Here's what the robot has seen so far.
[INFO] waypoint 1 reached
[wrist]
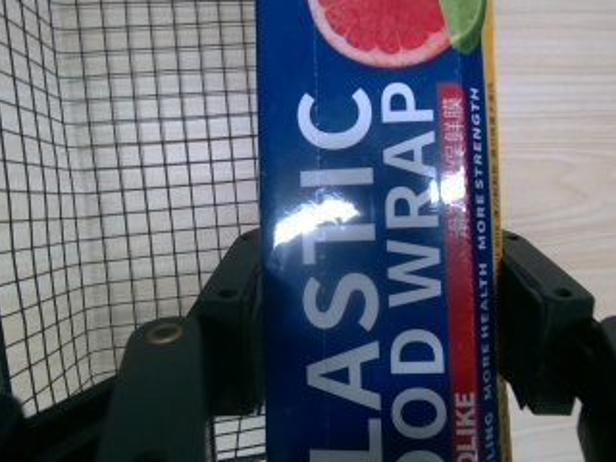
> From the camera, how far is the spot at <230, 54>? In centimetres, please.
24.1 cm.
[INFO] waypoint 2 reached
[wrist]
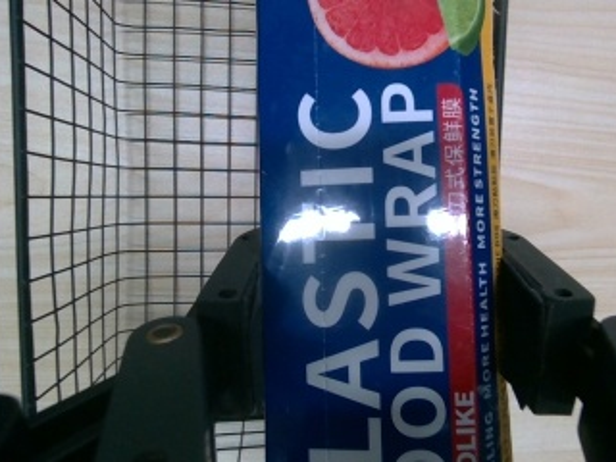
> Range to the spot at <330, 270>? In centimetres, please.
7.2 cm.
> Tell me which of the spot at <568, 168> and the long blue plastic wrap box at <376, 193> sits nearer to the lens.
The long blue plastic wrap box at <376, 193>.
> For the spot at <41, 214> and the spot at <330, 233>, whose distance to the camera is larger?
The spot at <41, 214>.
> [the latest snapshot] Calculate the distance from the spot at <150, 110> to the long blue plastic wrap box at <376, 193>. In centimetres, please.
15.8 cm.
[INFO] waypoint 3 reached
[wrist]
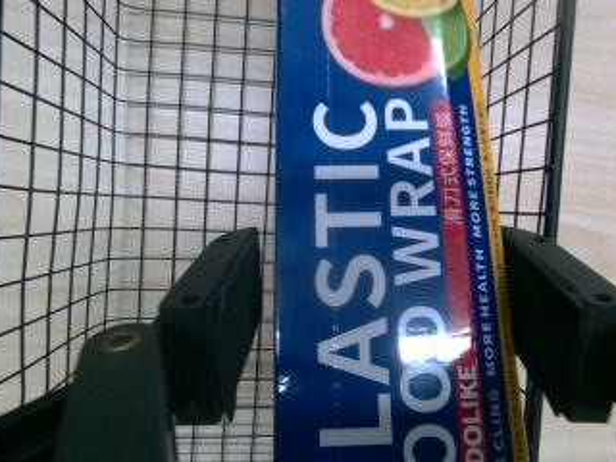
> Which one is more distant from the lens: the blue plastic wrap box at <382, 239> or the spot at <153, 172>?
The spot at <153, 172>.
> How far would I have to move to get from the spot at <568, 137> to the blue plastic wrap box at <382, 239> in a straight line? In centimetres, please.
16.6 cm.
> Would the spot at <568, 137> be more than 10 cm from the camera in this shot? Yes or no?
Yes.
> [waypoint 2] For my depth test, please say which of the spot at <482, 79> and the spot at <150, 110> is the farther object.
The spot at <150, 110>.
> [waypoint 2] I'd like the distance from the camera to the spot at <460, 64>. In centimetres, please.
7.3 cm.
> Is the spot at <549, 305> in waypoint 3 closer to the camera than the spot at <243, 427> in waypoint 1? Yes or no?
Yes.
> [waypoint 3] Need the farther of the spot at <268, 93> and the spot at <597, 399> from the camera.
The spot at <268, 93>.
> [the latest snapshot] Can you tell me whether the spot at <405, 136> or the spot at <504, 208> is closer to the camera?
The spot at <405, 136>.
